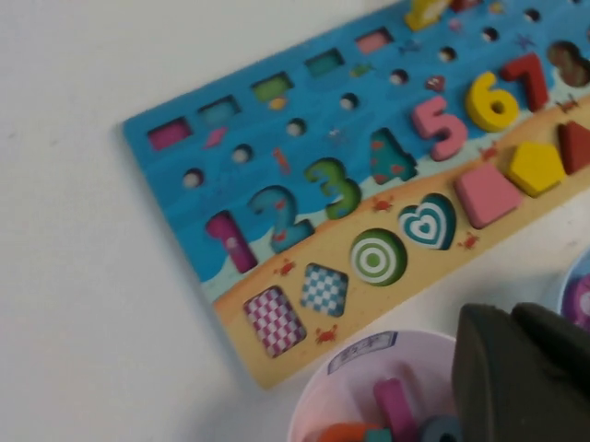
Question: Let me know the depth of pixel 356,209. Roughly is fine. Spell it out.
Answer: thirty-three centimetres

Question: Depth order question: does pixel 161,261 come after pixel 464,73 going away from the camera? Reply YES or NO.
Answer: NO

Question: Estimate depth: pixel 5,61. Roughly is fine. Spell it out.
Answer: thirty-five centimetres

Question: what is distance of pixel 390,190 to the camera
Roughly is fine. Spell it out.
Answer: thirty-four centimetres

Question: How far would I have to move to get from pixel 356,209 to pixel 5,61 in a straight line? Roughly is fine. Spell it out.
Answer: twenty-three centimetres

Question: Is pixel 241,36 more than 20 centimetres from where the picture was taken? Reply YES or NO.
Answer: YES

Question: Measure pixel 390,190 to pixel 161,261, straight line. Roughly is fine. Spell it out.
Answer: fourteen centimetres

